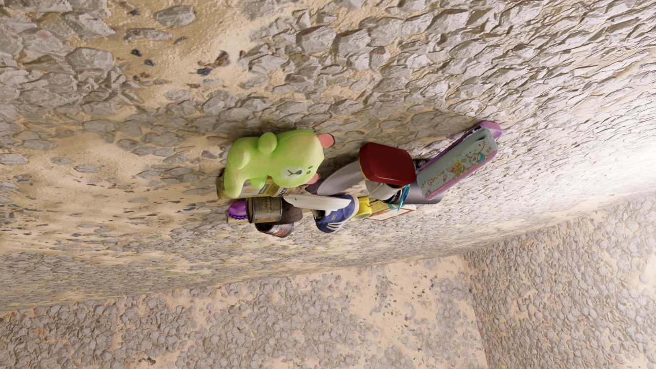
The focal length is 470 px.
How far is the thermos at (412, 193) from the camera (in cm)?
128.6
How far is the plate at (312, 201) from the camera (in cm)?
123.2
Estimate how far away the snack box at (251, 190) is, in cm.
108.8
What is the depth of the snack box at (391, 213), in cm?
158.5
